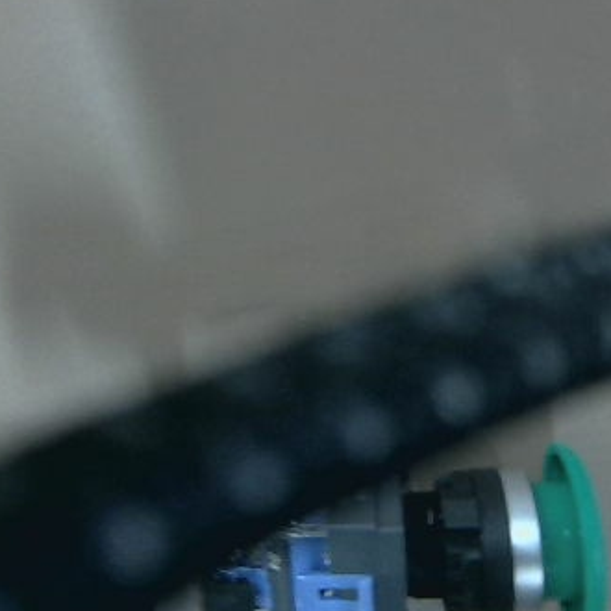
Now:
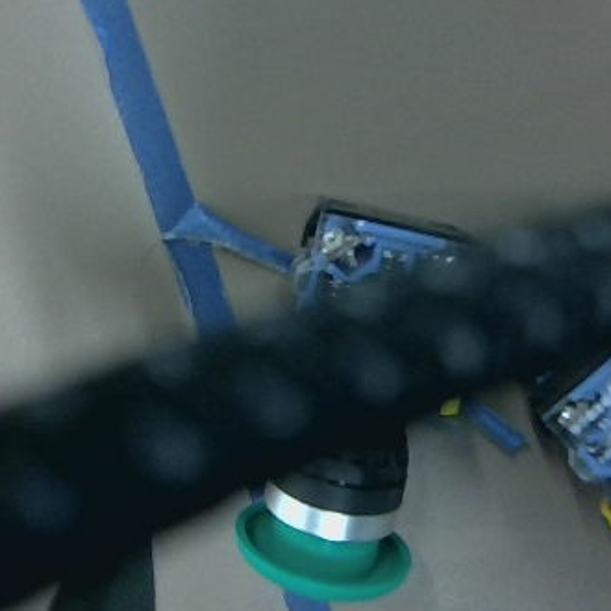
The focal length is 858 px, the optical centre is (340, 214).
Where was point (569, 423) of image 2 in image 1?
out of view
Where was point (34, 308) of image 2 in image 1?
out of view
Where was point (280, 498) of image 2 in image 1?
out of view
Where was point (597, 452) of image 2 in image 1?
out of view
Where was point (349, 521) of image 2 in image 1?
out of view
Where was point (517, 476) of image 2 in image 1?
out of view
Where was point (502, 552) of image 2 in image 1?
out of view
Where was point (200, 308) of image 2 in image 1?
out of view
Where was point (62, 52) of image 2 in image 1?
out of view
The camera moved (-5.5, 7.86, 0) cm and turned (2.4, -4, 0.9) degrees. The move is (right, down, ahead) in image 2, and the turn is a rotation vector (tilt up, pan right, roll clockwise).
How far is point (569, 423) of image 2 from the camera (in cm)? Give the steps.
Same point in image 1: out of view, so can't triangulate
Depth by eye: about 17.6 cm
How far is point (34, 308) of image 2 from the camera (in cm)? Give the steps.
Same point in image 1: out of view, so can't triangulate
Depth by eye: about 20.1 cm
